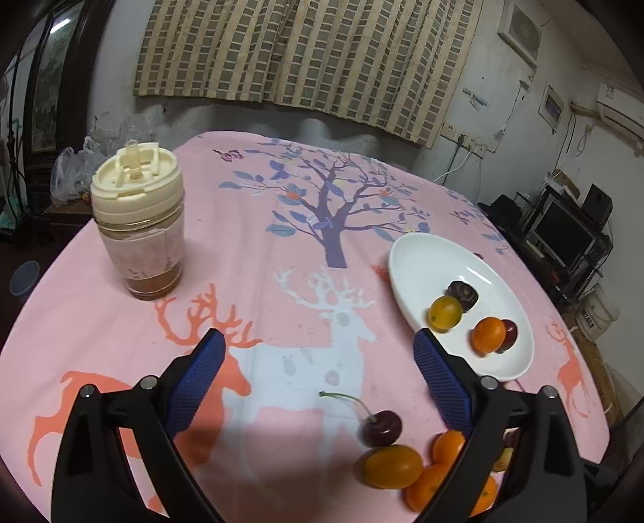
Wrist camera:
Input: Estimate the distance from the camera to point (384, 146). Measure in centimeters. Number only.
Output: 107.6
Input: In the actual world, point (463, 370) is how far from point (412, 411)? Measure in centimeters. Number only.
Output: 14.2
Input: Is point (120, 371) nearer the camera than point (484, 93), or is it the reverse?
Output: point (120, 371)
Input: Next: point (412, 411) or point (134, 177), which is closer to the camera?
Output: point (134, 177)
Input: Depth reading at point (463, 370)? Measure in centimeters. Number only.
Output: 7.3
Input: What depth would a depth sensor at the camera report for point (160, 91)? Measure in centimeters. Number only.
Output: 71.0
